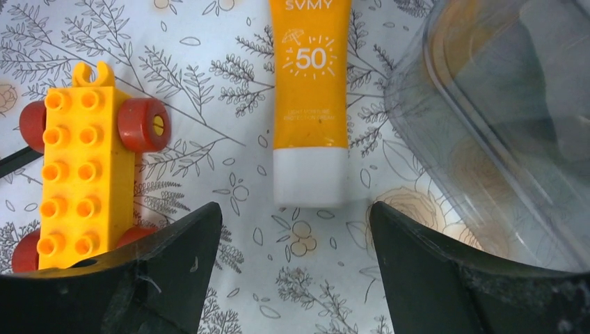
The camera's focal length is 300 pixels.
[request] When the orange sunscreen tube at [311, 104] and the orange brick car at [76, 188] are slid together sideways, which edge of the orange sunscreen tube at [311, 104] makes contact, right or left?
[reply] left
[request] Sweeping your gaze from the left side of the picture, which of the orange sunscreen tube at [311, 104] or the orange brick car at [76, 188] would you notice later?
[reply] the orange sunscreen tube
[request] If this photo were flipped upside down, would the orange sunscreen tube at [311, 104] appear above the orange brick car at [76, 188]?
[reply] no
